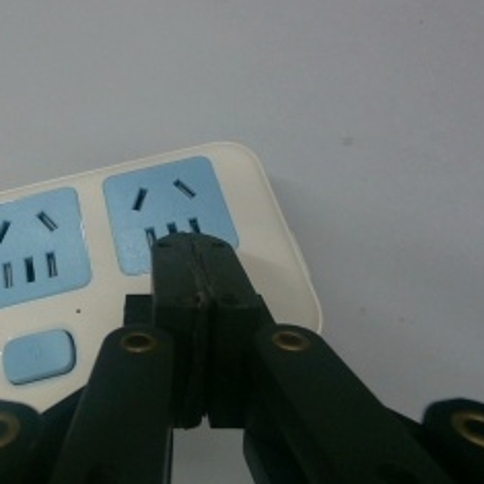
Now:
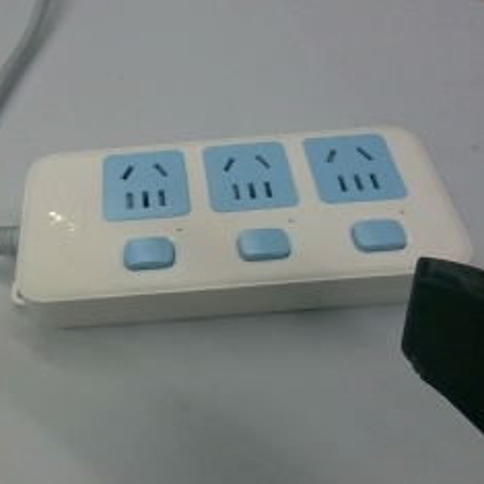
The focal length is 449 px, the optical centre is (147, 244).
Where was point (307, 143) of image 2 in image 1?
[110, 183]
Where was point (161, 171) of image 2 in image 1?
out of view
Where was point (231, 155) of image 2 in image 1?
[6, 217]
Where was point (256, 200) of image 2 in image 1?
[34, 285]
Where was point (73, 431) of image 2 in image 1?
out of view
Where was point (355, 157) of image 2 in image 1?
[171, 196]
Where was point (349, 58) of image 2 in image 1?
[195, 39]
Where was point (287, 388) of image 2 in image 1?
out of view
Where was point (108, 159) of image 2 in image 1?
out of view
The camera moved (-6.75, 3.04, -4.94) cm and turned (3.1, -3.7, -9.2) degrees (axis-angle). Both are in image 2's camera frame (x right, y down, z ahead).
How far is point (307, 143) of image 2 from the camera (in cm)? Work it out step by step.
Match in image 1: (110, 183)
Lens distortion: small
With the camera's turn undone = (110, 183) rotated by (-3.1, 3.7, 9.2) degrees = (147, 205)
Disparity in x = 147 - 307 = -160 px
Pixels from centre = 147 - 147 = 0 px
Depth = (focal length * move right - pixels from centre * move ahead) / disparity = (449 * (-6.75) - 0 * (-4.94)) / (-160) = (-3030.75 - 0) / (-160) = -3030.75 / (-160) = 18.9 cm
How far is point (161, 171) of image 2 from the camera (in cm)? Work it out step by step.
Match in image 1: out of view, so can't triangulate
Estimated depth: about 18.5 cm
